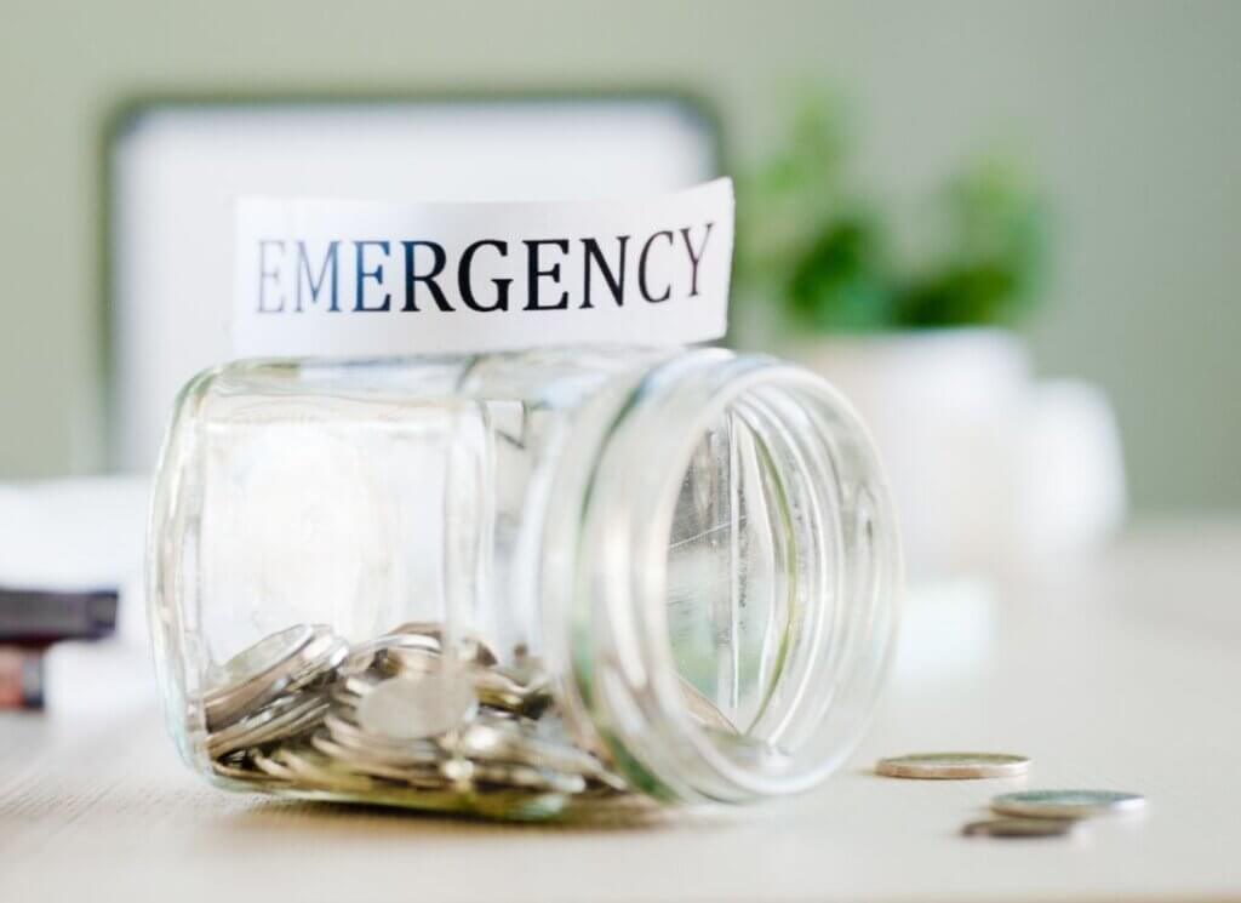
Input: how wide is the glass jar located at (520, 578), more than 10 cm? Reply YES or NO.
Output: NO
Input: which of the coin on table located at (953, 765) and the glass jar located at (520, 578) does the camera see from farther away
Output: the coin on table
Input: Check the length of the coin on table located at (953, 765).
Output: about 2.6 cm
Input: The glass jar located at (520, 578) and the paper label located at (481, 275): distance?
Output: about 6.9 cm
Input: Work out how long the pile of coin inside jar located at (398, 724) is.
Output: about 6.3 cm
